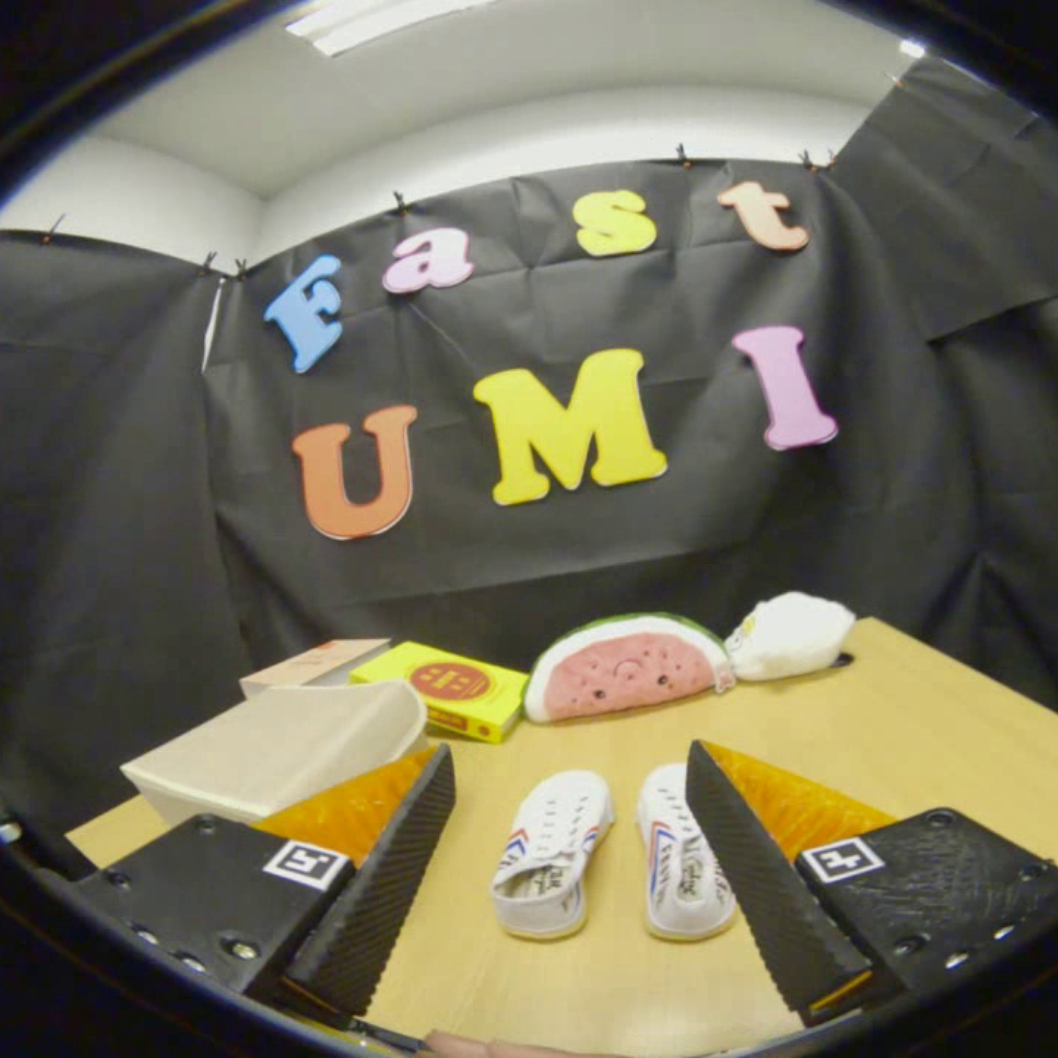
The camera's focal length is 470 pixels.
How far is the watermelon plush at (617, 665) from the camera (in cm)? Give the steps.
Actual span ≈ 26.9 cm
Endpoints: (529, 680), (723, 648)
Apparent span = √((723 − 529)² + (680 − 648)²) = 197 px
Depth = focal length × actual span ÷ apparent span = 470 × 26.9 ÷ 197 = 64.2 cm
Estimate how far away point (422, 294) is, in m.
0.950
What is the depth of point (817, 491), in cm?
88.5
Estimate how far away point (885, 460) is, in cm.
83.7
